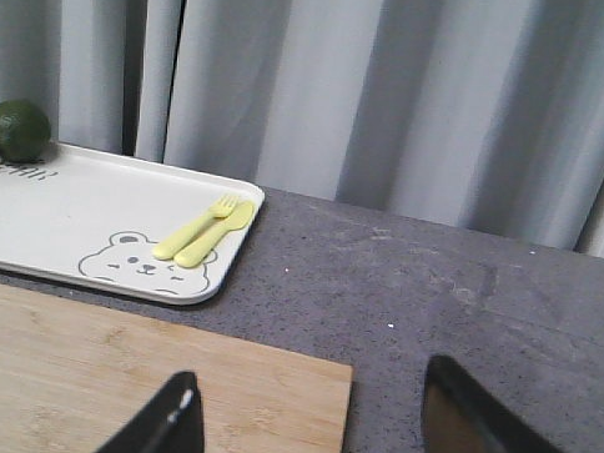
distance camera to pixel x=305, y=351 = 19.0 inches
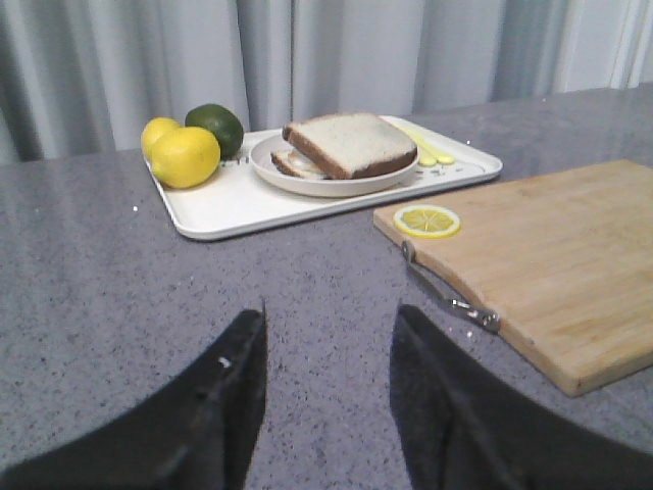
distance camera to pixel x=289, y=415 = 10.9 inches
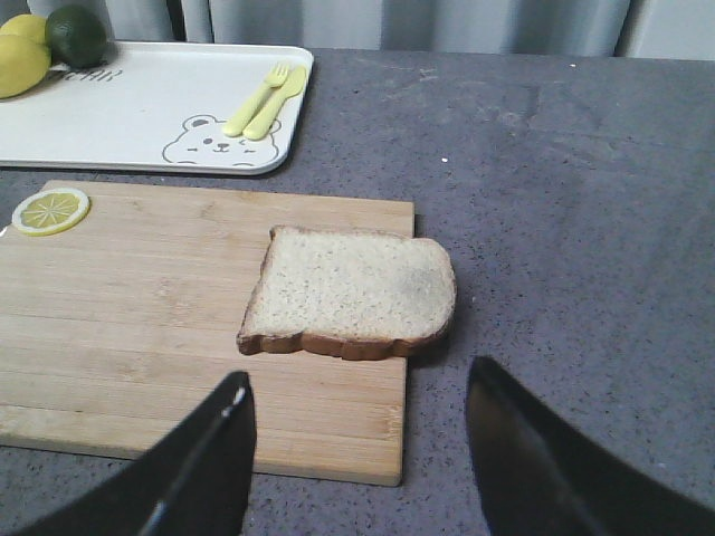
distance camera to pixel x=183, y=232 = 17.2 inches
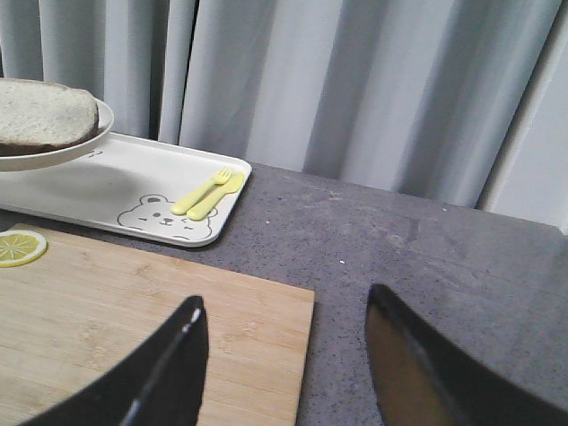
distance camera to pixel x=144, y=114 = 30.5 inches
